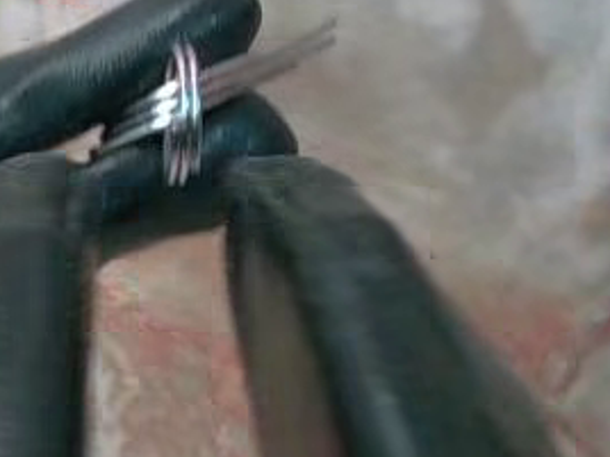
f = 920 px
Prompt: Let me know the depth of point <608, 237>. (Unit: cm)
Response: 33.0 centimetres

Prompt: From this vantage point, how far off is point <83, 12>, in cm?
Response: 32.5 centimetres

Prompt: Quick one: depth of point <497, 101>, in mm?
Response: 307 millimetres

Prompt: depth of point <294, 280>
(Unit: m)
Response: 0.079 metres

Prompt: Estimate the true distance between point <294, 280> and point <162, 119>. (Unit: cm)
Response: 4.7 centimetres

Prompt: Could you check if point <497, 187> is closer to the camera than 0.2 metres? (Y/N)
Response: N

